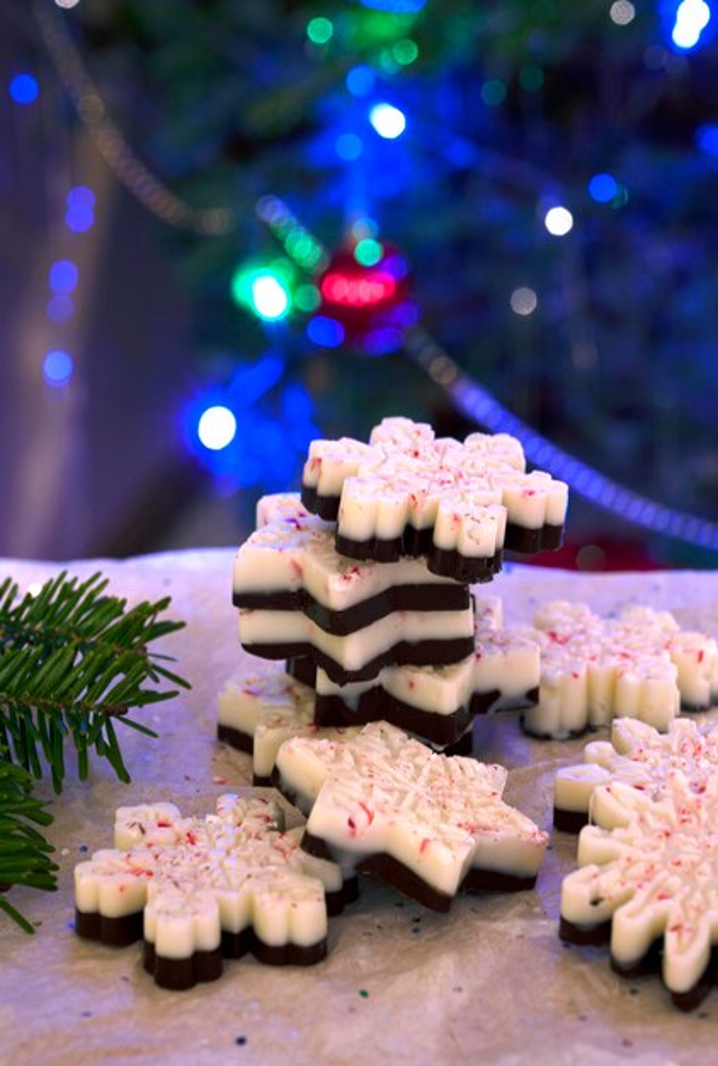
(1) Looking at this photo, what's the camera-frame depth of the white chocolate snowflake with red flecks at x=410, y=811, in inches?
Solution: about 23 inches
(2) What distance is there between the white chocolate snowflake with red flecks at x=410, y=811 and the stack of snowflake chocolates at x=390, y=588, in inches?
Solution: about 3 inches
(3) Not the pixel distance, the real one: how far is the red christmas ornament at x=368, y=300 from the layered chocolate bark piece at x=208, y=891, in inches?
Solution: about 23 inches
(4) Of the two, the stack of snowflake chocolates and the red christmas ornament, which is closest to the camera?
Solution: the stack of snowflake chocolates
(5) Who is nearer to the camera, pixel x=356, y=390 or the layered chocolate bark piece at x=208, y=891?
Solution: the layered chocolate bark piece at x=208, y=891
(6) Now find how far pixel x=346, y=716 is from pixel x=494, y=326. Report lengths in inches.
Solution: about 27 inches
